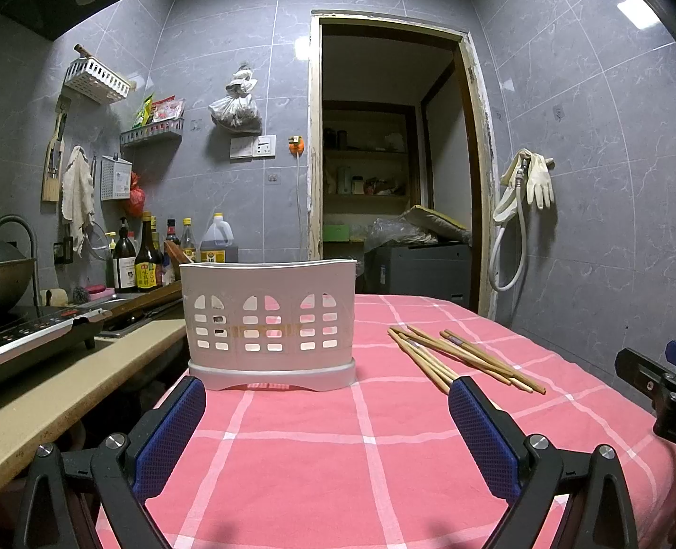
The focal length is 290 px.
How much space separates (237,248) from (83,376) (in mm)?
745

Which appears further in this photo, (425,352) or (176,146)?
(176,146)

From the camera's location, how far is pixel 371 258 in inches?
67.40

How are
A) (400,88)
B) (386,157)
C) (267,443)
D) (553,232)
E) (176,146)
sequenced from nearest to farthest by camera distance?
1. (267,443)
2. (553,232)
3. (176,146)
4. (400,88)
5. (386,157)

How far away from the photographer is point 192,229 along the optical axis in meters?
0.976

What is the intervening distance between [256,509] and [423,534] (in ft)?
0.304

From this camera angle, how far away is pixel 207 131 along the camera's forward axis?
0.940 m

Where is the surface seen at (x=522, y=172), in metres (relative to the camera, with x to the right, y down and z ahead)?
(0.674, -0.383, 0.860)

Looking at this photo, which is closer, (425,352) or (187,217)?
(425,352)

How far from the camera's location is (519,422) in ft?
0.615

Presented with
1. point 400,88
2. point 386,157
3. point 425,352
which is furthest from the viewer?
point 386,157

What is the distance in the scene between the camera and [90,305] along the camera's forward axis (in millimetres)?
603

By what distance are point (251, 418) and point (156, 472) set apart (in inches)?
6.49

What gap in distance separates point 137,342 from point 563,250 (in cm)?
116.4

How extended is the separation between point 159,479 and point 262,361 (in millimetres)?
206

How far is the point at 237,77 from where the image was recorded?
86.0cm

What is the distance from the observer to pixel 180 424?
0.271ft

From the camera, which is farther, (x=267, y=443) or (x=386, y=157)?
(x=386, y=157)

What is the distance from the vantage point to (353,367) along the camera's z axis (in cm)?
29.3

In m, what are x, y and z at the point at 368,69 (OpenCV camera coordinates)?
(0.237, -1.481, 1.700)

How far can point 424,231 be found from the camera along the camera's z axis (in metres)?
1.521

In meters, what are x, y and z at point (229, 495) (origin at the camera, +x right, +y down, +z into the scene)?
(-0.063, 0.128, 0.124)

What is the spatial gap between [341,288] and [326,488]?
0.591ft
